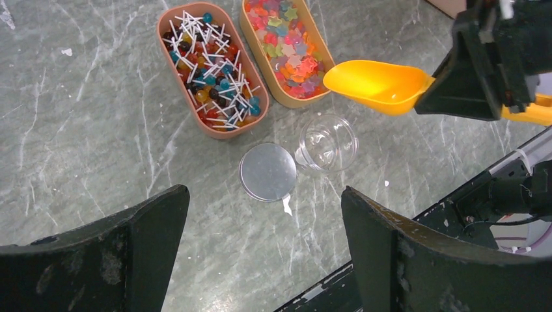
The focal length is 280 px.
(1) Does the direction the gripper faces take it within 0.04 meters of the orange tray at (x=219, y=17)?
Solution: no
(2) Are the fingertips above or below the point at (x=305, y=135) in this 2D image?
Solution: below
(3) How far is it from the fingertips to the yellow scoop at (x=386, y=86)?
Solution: 0.252 meters
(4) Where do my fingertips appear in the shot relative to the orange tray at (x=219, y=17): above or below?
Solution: below
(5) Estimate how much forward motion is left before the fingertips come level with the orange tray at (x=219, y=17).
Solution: 0.329 meters
